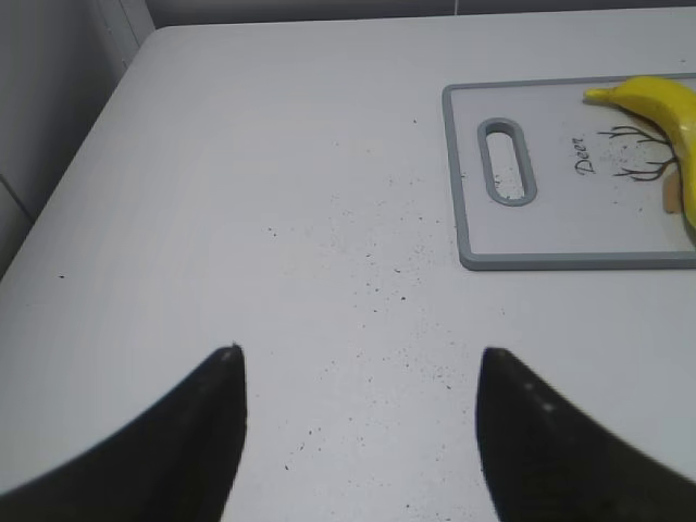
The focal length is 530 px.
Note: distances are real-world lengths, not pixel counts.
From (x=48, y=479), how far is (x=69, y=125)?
0.608 metres

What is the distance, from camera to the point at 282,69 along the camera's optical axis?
1.968ft

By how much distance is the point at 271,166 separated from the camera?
497 millimetres

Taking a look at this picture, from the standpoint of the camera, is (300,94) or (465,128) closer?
(465,128)

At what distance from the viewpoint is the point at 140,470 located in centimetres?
7.2

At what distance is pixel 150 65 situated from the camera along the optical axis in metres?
0.625

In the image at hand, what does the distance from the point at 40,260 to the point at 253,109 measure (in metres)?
0.245

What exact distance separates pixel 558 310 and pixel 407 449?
146mm

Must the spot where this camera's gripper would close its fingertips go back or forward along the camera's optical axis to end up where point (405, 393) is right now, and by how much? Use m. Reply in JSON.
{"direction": "forward", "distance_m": 0.228}

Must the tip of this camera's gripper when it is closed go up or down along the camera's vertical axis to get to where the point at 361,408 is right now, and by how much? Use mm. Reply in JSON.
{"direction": "down", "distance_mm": 73}

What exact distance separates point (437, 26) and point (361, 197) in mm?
285

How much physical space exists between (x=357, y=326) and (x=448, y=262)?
0.292ft

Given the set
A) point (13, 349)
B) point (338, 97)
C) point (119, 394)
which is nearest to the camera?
point (119, 394)

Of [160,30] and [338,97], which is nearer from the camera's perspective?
[338,97]

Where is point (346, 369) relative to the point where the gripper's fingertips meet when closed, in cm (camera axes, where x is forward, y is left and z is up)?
(24.2, 0.6, -5.2)

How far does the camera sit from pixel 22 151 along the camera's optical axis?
513 millimetres

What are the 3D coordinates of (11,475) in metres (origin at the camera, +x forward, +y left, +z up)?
(0.334, 0.212, -0.144)

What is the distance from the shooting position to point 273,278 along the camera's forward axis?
41.5 centimetres

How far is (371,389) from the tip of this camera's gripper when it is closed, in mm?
240

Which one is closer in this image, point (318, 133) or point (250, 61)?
point (318, 133)

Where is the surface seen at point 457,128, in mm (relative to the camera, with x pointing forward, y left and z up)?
(504, -100, 109)

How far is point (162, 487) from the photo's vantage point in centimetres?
7.4

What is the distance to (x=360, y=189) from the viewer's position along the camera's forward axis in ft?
1.540

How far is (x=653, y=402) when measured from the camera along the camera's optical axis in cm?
33.2

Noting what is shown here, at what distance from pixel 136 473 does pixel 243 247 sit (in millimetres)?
373

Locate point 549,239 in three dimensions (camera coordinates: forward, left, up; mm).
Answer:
(411, -152, 4)

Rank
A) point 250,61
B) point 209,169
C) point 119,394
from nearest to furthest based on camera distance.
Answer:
point 119,394 → point 209,169 → point 250,61
